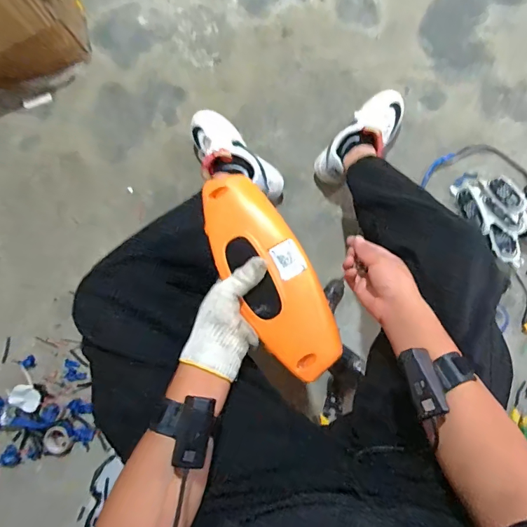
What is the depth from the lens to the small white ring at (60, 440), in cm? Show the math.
Opposite edges: (42, 442), (73, 442)
Actual size across the view ≈ 6.3 cm
Apparent size = 73 - 42 = 31 px
Focal length ≈ 400 px
Distance = focal length * actual size / apparent size = 400 * 6.3 / 31 = 81.3 cm
